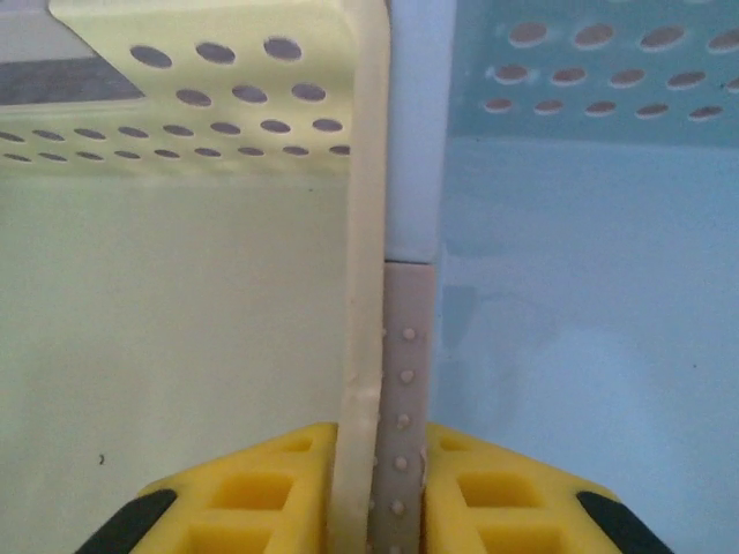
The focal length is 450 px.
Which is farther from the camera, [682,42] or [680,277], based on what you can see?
[680,277]

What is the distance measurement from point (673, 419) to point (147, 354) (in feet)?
0.571

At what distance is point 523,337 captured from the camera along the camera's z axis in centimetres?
14.6

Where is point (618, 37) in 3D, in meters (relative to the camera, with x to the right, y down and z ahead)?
(0.053, -0.052, 0.098)

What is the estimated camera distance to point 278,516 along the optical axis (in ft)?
0.191

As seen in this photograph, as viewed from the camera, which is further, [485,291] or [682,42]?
[485,291]

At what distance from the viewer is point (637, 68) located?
0.109m

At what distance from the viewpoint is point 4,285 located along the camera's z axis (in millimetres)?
162

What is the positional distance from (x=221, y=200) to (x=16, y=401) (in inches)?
4.03

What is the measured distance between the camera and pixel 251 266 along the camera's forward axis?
0.513 feet

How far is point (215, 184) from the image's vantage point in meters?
0.156

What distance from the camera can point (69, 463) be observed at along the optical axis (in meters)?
0.155

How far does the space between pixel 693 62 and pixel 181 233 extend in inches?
6.16

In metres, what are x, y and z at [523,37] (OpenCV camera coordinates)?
(0.033, -0.052, 0.099)

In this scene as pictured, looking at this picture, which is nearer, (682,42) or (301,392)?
(682,42)

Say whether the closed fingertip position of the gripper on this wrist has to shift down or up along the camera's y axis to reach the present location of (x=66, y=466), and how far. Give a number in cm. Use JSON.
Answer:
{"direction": "down", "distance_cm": 3.2}

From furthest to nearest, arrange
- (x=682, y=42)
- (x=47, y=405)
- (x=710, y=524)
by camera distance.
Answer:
(x=47, y=405), (x=710, y=524), (x=682, y=42)

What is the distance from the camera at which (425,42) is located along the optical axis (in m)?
0.066

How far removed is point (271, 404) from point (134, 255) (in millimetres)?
72

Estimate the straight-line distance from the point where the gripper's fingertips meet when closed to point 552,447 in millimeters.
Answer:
77

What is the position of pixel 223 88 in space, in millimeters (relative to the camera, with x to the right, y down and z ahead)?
(-33, -41, 99)

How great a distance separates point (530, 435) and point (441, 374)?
0.034 metres

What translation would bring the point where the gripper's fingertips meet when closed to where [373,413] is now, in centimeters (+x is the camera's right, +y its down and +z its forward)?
(0.0, -1.5, -2.7)

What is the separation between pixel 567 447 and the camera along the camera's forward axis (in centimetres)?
14.2

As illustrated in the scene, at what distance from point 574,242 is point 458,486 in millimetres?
106

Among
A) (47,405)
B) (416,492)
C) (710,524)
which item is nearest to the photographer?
(416,492)

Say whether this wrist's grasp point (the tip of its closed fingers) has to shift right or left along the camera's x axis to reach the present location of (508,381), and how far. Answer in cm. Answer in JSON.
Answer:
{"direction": "right", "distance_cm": 4.3}
